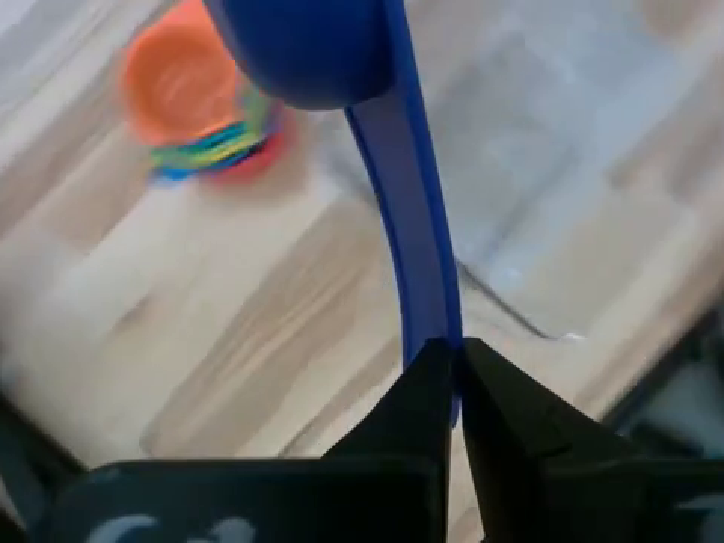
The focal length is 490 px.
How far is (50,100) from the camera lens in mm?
329

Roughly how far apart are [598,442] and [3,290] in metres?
0.375

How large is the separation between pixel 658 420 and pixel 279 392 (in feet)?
0.869

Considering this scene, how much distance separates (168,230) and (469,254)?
199 mm

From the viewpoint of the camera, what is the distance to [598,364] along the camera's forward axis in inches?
12.91

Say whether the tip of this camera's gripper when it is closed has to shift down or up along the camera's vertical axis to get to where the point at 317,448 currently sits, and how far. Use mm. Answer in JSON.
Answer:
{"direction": "down", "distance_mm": 99}

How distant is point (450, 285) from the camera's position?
0.103 m

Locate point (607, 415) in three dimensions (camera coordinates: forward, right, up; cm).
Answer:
(32.8, 17.3, -10.2)

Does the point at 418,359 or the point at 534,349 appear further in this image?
the point at 534,349

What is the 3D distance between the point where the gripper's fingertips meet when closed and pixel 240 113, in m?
0.210

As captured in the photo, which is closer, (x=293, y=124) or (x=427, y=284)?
(x=427, y=284)

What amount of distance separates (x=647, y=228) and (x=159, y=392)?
351mm

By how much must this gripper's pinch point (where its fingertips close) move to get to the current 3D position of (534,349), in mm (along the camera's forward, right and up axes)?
(220, 99, -34)

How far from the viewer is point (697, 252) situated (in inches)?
12.84

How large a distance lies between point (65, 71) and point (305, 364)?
24.2 cm

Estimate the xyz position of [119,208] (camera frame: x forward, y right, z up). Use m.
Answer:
(0.330, -0.155, 0.040)

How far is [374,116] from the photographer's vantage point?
0.097 m

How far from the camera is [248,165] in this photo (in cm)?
32.5

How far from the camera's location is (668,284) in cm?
32.7

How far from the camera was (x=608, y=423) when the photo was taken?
1.072 feet

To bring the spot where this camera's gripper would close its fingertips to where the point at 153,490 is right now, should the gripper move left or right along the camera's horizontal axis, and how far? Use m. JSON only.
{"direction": "left", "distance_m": 0.036}

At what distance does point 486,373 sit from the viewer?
0.273ft

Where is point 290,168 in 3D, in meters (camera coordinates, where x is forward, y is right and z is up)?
(0.328, -0.046, 0.068)

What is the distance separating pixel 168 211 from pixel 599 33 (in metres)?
0.316
